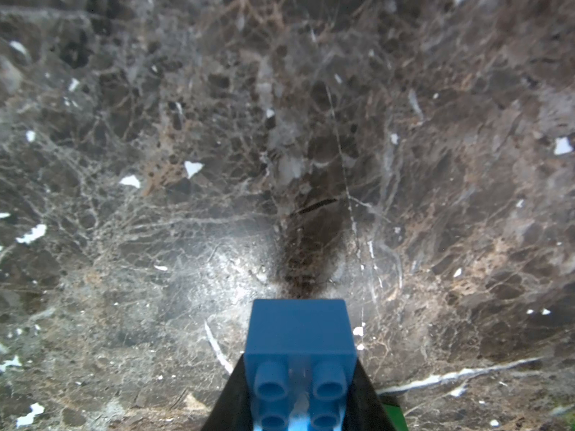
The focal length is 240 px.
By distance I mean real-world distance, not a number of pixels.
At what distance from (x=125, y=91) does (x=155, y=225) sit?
52 millimetres

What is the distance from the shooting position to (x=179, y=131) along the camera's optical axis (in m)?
0.10

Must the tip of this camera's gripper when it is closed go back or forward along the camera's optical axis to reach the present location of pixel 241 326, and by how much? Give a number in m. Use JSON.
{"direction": "forward", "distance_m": 0.037}

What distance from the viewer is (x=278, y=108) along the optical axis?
0.10 meters

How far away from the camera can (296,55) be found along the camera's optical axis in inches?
3.49

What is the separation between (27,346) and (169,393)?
0.08 meters

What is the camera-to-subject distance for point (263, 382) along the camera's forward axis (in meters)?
0.07

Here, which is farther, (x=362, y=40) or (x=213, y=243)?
(x=213, y=243)

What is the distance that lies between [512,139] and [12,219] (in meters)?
0.22

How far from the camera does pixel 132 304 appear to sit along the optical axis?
0.13 meters

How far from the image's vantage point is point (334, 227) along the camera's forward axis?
10.9 centimetres

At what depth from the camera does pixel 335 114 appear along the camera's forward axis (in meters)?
0.09

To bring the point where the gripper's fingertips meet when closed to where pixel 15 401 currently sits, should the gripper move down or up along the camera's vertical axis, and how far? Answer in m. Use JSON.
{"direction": "down", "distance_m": 0.059}

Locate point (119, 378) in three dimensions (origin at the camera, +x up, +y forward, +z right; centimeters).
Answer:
(-9.2, 14.8, -10.2)

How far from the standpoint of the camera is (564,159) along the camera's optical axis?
0.309ft

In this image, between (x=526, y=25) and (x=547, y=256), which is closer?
(x=526, y=25)

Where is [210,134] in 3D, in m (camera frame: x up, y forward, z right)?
(0.030, 0.099, -0.031)

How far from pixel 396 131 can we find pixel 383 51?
27mm

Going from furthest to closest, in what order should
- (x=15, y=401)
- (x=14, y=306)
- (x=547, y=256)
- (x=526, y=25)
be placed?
(x=15, y=401)
(x=14, y=306)
(x=547, y=256)
(x=526, y=25)

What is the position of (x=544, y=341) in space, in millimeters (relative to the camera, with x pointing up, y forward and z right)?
(-64, 124, 139)

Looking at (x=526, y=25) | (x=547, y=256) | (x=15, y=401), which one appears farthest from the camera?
(x=15, y=401)

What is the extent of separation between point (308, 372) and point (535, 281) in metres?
0.12

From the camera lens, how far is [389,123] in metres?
0.09

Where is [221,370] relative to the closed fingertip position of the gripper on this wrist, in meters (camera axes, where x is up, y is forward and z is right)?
(-0.032, 0.048, -0.043)

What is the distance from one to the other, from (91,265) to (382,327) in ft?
0.49

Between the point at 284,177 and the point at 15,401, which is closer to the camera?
the point at 284,177

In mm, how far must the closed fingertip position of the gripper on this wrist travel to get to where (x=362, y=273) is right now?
47
